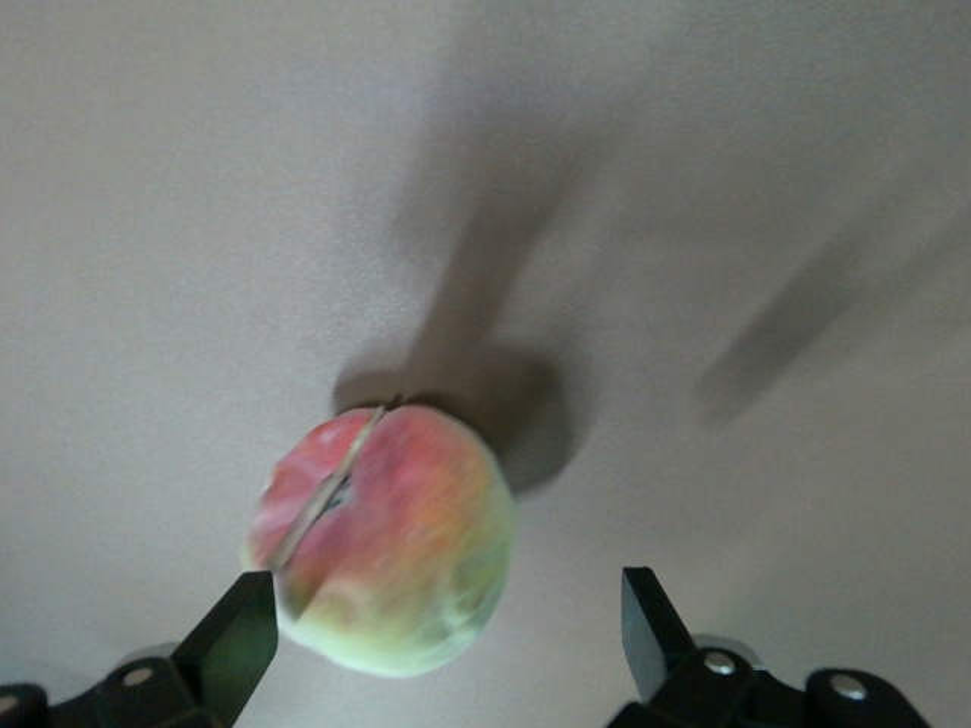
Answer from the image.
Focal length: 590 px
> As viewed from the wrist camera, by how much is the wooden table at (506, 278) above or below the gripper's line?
wooden table not visible
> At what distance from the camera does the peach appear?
0.144 m
